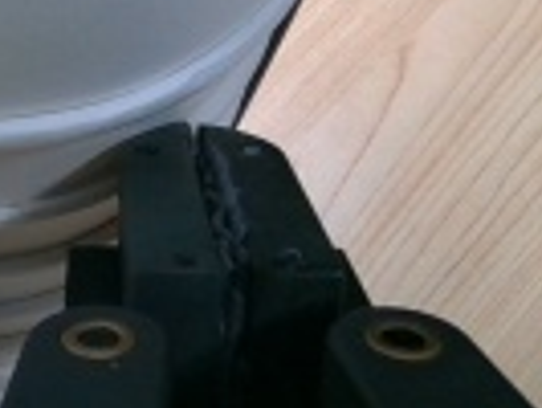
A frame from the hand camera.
What's the z-distance of the point at x=442, y=132 from the camera? Use m. A rough figure will do.
Answer:
0.29 meters
Estimate the camera's range to the point at x=71, y=397. Use m. A rough figure will do.
Answer:
0.07 meters
Please report the distance between the lens and the point at x=295, y=59. Use m. A rough figure will do.
Answer:
0.29 meters
At what distance from the camera does the point at x=425, y=157 appear? Use m. A rough figure will do.
Answer:
0.28 meters
Which of these two is further from the camera: the point at x=34, y=365, the point at x=515, y=59?
Answer:
The point at x=515, y=59
